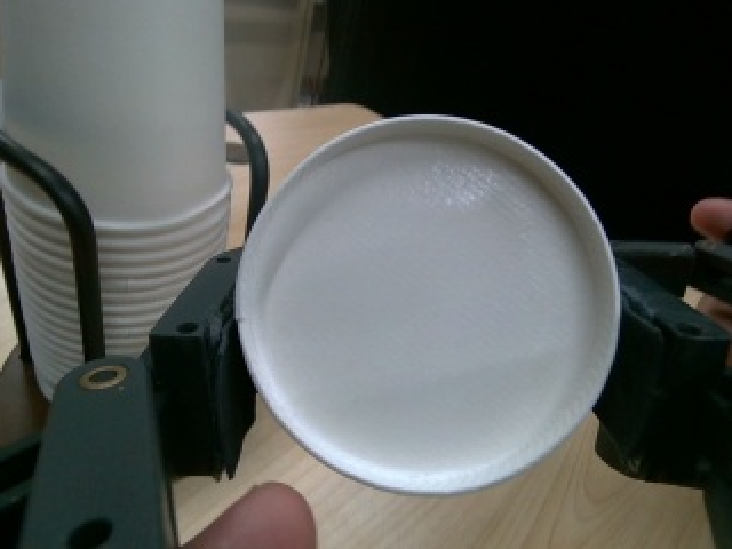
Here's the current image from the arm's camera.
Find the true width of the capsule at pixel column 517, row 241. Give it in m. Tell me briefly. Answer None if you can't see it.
None
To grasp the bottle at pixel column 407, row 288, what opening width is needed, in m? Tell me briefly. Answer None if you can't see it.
None
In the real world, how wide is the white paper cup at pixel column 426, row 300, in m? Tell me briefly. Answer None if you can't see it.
About 0.058 metres across.
